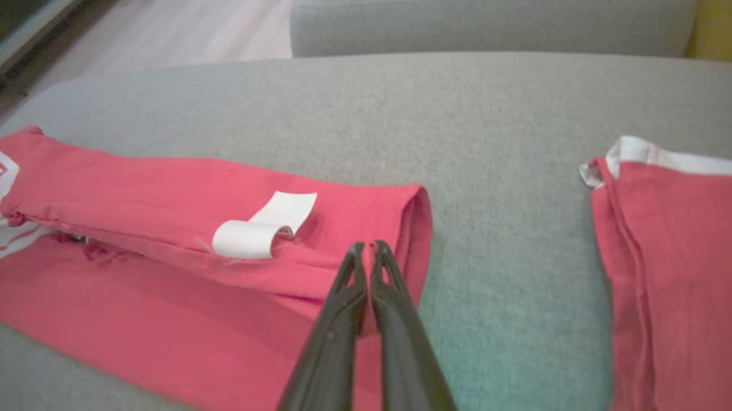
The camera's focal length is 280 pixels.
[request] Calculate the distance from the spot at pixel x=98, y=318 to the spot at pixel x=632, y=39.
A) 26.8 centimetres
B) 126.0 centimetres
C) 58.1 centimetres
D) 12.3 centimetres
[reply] C
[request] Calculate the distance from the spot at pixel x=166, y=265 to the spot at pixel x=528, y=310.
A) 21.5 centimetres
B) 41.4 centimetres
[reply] A
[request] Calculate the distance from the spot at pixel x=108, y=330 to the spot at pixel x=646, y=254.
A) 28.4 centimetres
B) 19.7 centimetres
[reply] A
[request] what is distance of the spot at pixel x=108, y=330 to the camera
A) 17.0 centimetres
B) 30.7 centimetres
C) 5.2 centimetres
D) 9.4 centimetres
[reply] A
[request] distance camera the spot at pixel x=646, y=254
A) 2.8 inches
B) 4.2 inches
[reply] B
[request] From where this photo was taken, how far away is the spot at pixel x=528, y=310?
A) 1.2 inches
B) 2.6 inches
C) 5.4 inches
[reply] C
